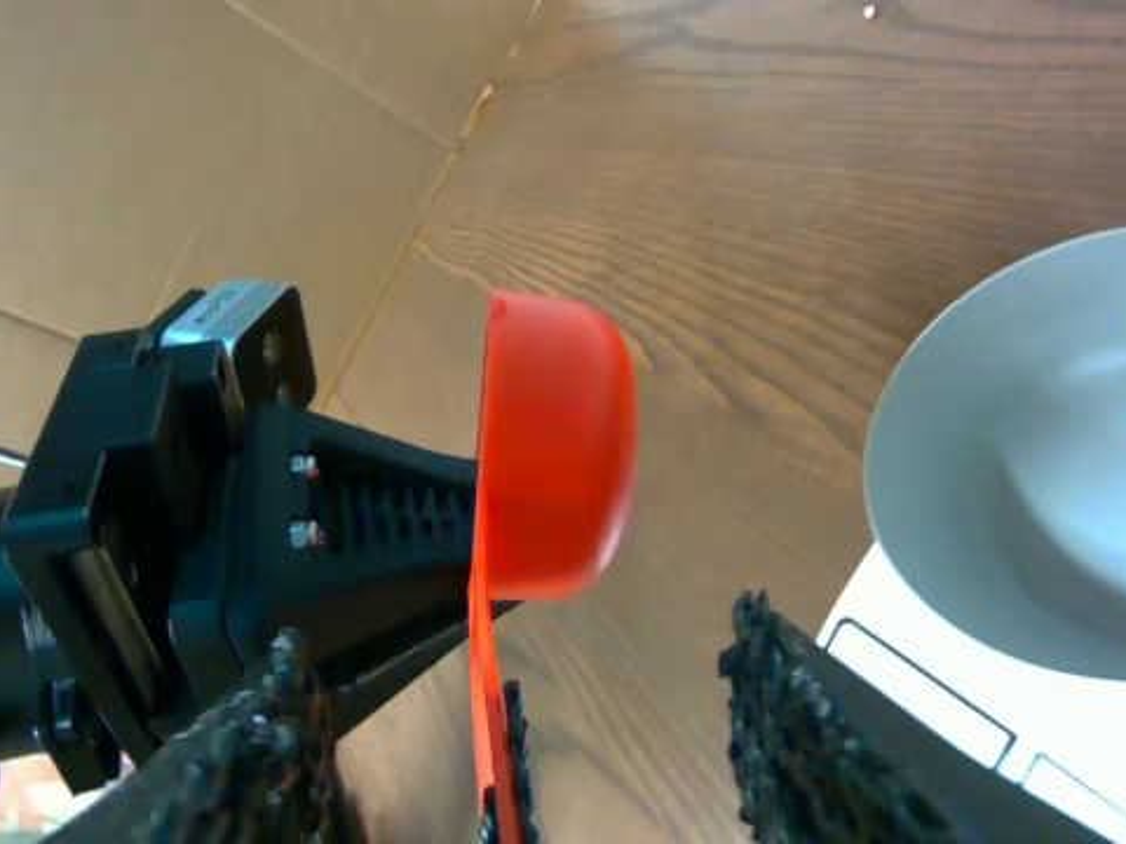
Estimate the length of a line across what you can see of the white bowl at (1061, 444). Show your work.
Actual span ≈ 11.3 cm
Opposite edges: (1061, 244), (1061, 669)
Span in pixels = 669 - 244 = 425 px
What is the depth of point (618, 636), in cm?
40.4
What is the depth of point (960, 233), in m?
0.33
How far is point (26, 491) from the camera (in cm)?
11.6
